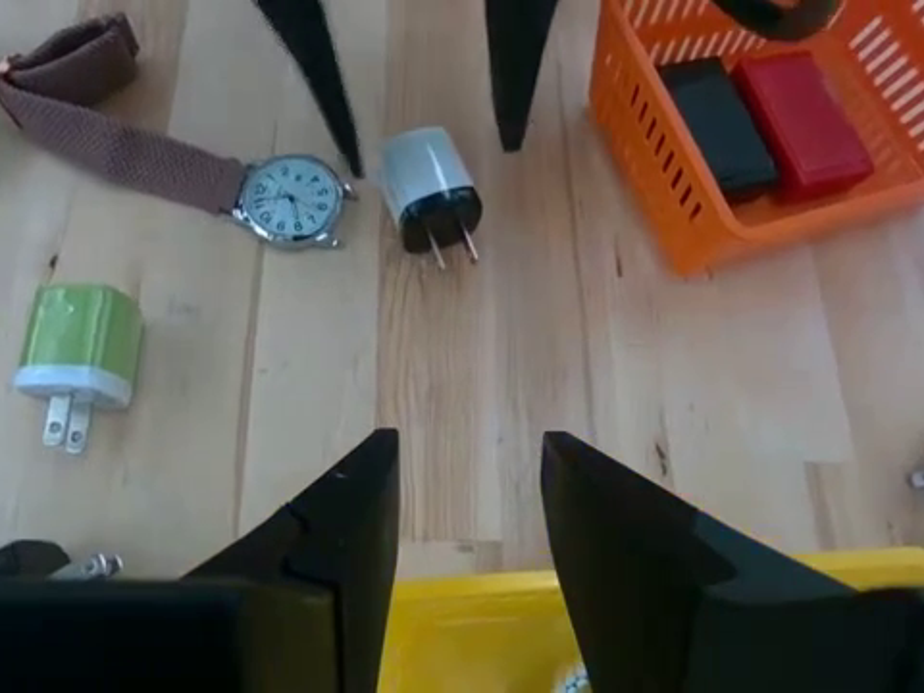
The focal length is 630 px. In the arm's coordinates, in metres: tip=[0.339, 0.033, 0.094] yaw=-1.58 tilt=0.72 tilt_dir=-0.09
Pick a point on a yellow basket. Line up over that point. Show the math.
Yellow basket: pixel (486, 632)
Going straight down, the gripper lands at: (423, 517)
Error right in the image ≈ 0.020 m
Error up in the image ≈ -0.035 m
Image right, in the arm's axes = (cos(yaw), sin(yaw)) = (cos(-1.58), sin(-1.58)) = (-0.009, -1.000)
Image up, in the arm's axes = (-sin(yaw), cos(yaw)) = (1.000, -0.009)
Move = error right * image right + error up * image up = 0.020 * (-0.009, -1.000) + (-0.035) * (1.000, -0.009) = (-0.035, -0.020) m
Goal = tip + move = (0.339, 0.033) + (-0.035, -0.020) = (0.304, 0.013) m
Length of the move = sqrt((-0.035)^2 + (-0.020)^2) = 0.040 m
Lined up before the move (within 0.02 m)? 0.040 >= 0.02, so no
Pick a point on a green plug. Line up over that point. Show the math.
Green plug: pixel (79, 345)
Going straight down, the gripper lands at: (423, 517)
Error right in the image ≈ -0.108 m
Error up in the image ≈ 0.048 m
Image right, in the arm's axes = (cos(yaw), sin(yaw)) = (cos(-1.58), sin(-1.58)) = (-0.009, -1.000)
Image up, in the arm's axes = (-sin(yaw), cos(yaw)) = (1.000, -0.009)
Move = error right * image right + error up * image up = -0.108 * (-0.009, -1.000) + 0.048 * (1.000, -0.009) = (0.049, 0.108) m
Goal = tip + move = (0.339, 0.033) + (0.049, 0.108) = (0.388, 0.141) m
Length of the move = sqrt(0.049^2 + 0.108^2) = 0.119 m
Lined up before the move (within 0.02 m)? 0.119 >= 0.02, so no
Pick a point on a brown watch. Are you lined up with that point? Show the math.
Brown watch: pixel (191, 172)
Going straight down, the gripper lands at: (423, 517)
Error right in the image ≈ -0.090 m
Error up in the image ≈ 0.129 m
Image right, in the arm's axes = (cos(yaw), sin(yaw)) = (cos(-1.58), sin(-1.58)) = (-0.009, -1.000)
Image up, in the arm's axes = (-sin(yaw), cos(yaw)) = (1.000, -0.009)
Move = error right * image right + error up * image up = -0.090 * (-0.009, -1.000) + 0.129 * (1.000, -0.009) = (0.130, 0.089) m
Goal = tip + move = (0.339, 0.033) + (0.130, 0.089) = (0.469, 0.122) m
Length of the move = sqrt(0.130^2 + 0.089^2) = 0.158 m
Lined up (within 0.02 m)? 0.158 >= 0.02, so no
